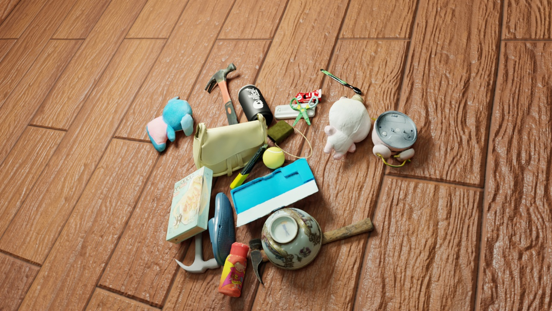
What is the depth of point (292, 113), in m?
1.26
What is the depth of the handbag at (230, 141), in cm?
119.1
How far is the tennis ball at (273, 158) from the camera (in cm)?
117.9
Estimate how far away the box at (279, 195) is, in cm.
111.4
